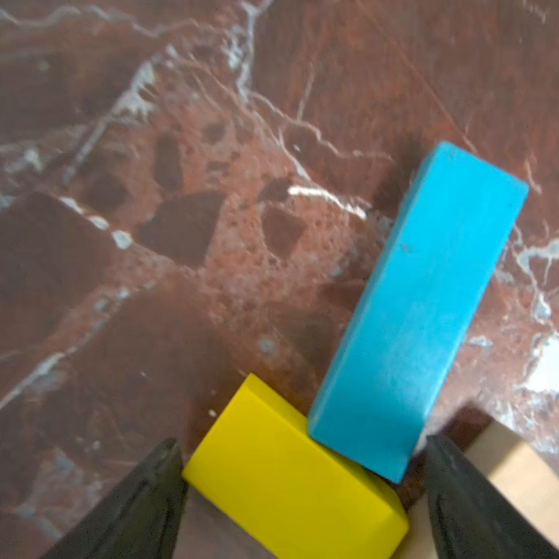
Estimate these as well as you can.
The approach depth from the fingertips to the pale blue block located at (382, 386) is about 0.6 cm.
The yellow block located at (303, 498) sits 1.1 cm from the gripper's fingertips.
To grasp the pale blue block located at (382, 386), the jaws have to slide right.
